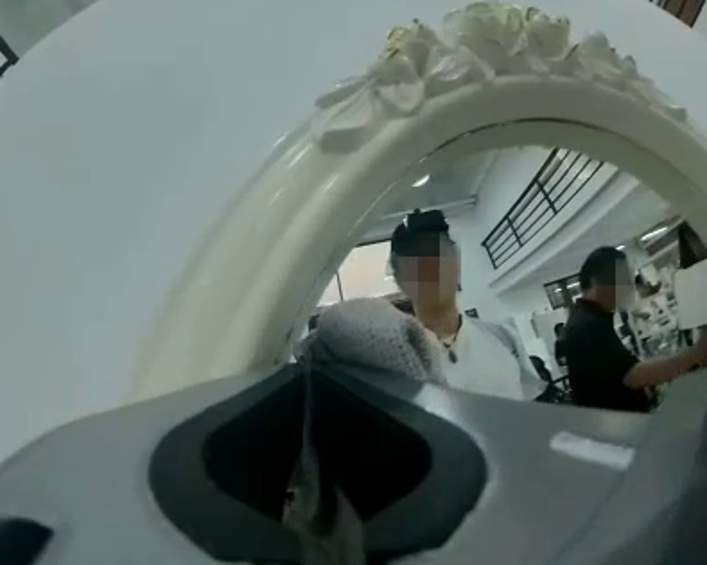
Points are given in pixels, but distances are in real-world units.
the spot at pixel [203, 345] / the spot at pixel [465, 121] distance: 0.176 m
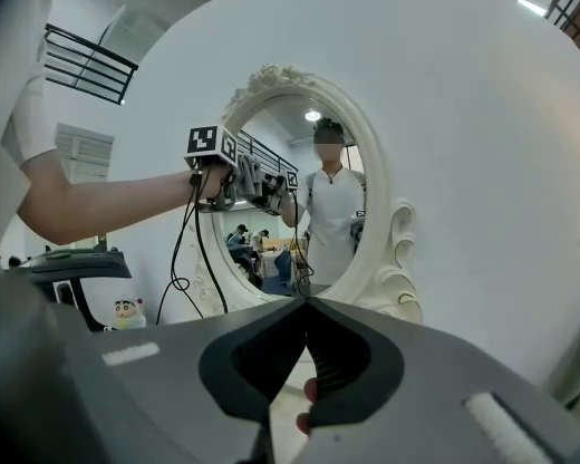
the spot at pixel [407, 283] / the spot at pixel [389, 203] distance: 0.162 m
